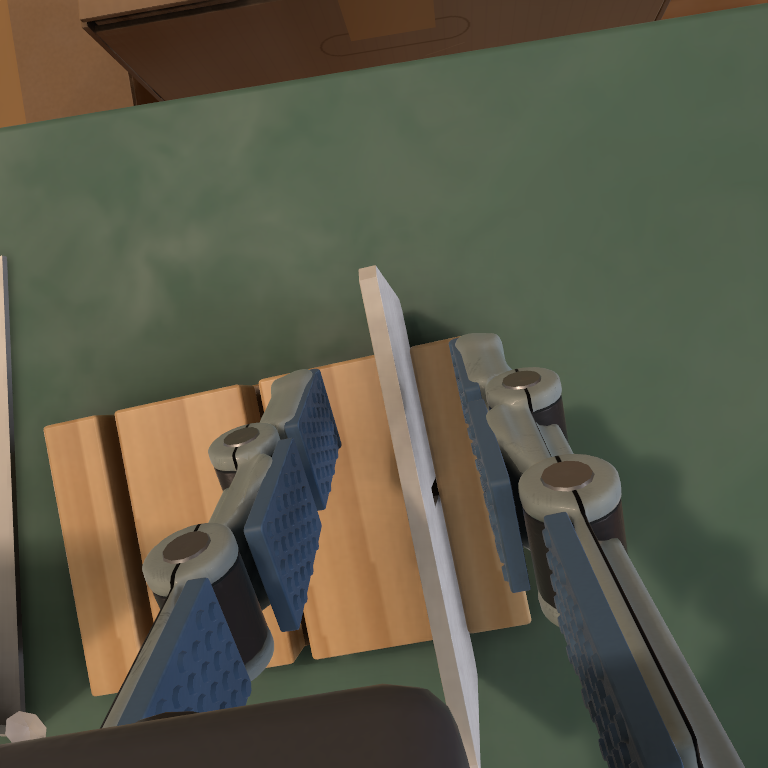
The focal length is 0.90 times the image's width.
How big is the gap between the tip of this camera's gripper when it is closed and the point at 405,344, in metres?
0.072

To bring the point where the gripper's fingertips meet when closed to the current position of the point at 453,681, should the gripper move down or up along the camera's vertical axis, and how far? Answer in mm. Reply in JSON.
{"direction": "down", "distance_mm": 67}

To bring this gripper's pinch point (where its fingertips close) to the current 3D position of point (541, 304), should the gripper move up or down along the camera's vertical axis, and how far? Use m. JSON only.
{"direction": "up", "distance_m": 0.041}

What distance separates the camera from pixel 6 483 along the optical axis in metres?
0.282

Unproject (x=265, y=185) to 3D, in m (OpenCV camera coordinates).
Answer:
(-0.047, -0.078, 0.275)

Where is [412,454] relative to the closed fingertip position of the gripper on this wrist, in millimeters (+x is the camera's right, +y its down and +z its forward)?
(5, 8, 14)

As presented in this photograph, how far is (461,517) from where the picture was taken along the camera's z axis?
9.35 inches

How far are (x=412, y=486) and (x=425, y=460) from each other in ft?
0.115

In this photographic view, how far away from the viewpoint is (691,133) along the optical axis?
256 millimetres

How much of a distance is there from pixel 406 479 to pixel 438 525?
0.125 ft

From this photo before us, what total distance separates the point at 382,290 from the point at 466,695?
114 mm

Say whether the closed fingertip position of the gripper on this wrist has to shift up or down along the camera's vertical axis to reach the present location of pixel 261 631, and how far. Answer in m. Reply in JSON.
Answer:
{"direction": "down", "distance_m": 0.033}

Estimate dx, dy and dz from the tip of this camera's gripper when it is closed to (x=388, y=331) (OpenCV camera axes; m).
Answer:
(-0.001, -0.025, 0.016)

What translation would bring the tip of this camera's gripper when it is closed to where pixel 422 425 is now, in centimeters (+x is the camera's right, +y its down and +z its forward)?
(1.1, 0.3, 6.7)

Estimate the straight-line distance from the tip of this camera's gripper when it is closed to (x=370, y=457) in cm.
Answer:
7.1

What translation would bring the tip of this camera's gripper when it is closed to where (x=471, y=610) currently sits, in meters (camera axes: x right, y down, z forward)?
(0.028, 0.066, 0.064)

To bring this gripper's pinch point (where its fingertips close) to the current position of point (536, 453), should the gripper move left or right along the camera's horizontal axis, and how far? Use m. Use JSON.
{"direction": "right", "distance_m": 0.025}

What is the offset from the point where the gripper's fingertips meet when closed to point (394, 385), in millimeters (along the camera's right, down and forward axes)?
(1, -11, 15)

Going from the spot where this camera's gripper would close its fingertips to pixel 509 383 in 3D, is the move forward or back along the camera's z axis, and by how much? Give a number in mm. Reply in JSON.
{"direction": "back", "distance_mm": 24}

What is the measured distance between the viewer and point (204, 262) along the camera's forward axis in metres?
0.277
